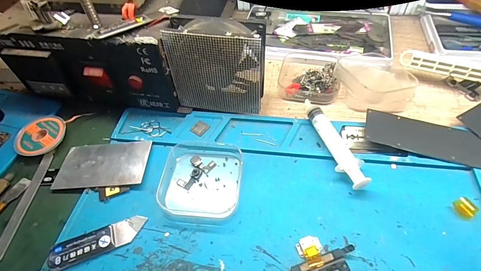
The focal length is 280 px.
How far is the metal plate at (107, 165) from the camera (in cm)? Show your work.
Edge pixels: (50, 188), (151, 141)
Actual size ≈ 9.7 cm
Apparent size = √((151 − 50)² + (188 − 141)²) = 111 px
Distance from the camera = focal length × actual size ÷ apparent size = 280 × 9.7 ÷ 111 = 24.5 cm
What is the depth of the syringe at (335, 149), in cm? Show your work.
Edge pixels: (304, 101), (369, 183)
Actual size ≈ 8.8 cm
Apparent size = √((369 − 304)² + (183 − 101)²) = 105 px
Distance from the camera = focal length × actual size ÷ apparent size = 280 × 8.8 ÷ 105 = 23.5 cm
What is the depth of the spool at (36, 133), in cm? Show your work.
Edge pixels: (14, 149), (66, 123)
Actual size ≈ 5.5 cm
Apparent size = √((66 − 14)² + (149 − 123)²) = 58 px
Distance from the camera = focal length × actual size ÷ apparent size = 280 × 5.5 ÷ 58 = 26.6 cm
